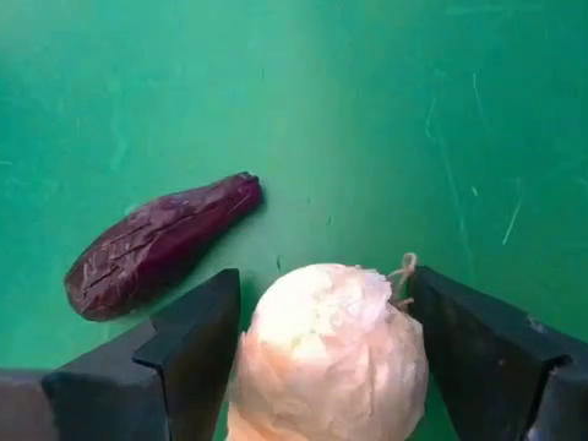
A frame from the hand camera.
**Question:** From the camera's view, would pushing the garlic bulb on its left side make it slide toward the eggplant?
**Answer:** no

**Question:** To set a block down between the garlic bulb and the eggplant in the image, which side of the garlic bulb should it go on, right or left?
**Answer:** left

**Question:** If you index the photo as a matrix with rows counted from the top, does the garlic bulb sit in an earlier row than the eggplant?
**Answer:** no

